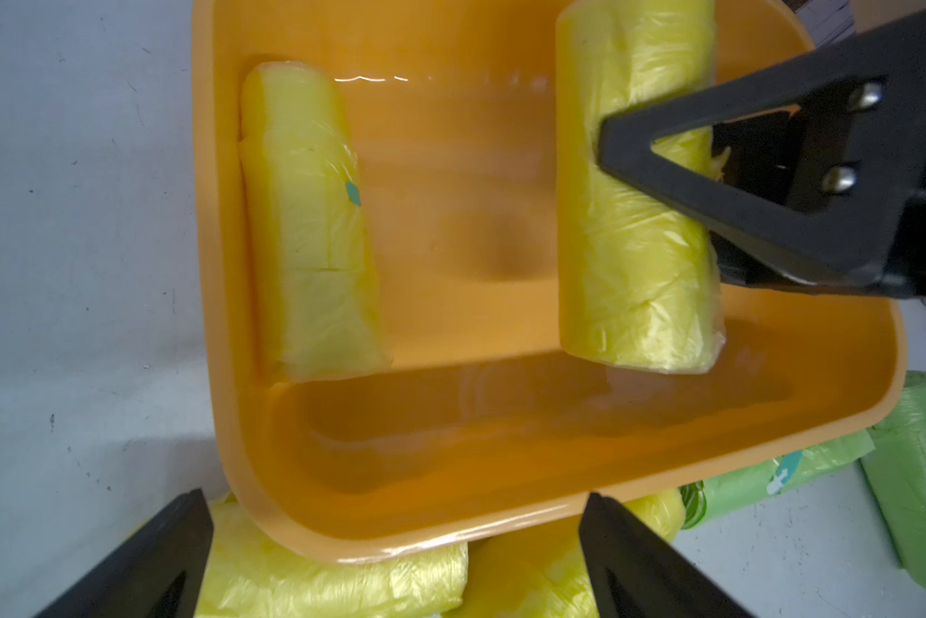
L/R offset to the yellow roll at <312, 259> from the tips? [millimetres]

Looks like 42 millimeters left.

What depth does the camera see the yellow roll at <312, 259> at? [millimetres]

157 millimeters.

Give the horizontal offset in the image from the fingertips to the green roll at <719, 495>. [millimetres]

Roughly 156 millimeters right for the green roll at <719, 495>.

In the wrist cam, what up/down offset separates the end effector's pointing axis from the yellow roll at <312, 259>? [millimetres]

That's 34 millimeters up, gripper frame.

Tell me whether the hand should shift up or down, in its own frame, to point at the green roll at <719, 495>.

In the gripper's own frame, the vertical direction toward the green roll at <719, 495> is down.

